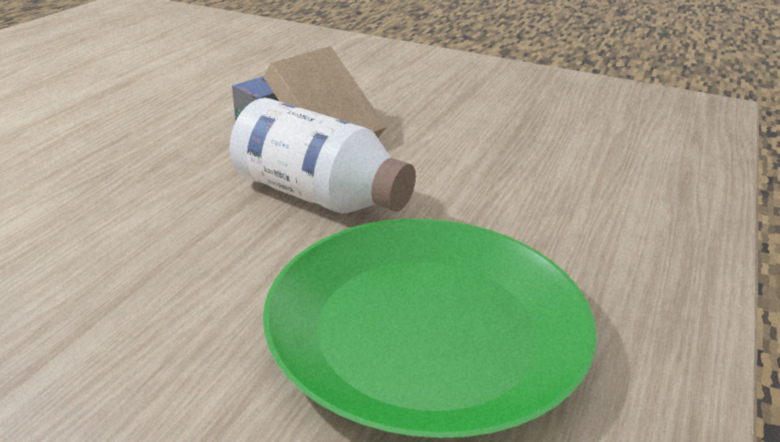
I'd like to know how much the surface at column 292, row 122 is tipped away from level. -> Roughly 21°.
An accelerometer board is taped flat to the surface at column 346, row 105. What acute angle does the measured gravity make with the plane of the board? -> Roughly 53°.
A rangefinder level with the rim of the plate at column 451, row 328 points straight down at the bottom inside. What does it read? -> Roughly 13 millimeters.
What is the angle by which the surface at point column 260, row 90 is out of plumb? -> Roughly 90°.
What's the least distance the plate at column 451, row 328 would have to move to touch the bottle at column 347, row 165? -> Roughly 8 millimeters.
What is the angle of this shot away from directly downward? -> Roughly 58°.
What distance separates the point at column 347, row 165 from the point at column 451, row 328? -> Roughly 119 millimeters.
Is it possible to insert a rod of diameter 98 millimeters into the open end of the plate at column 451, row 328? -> Yep.
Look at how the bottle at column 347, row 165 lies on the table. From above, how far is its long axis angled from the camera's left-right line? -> Roughly 33°.
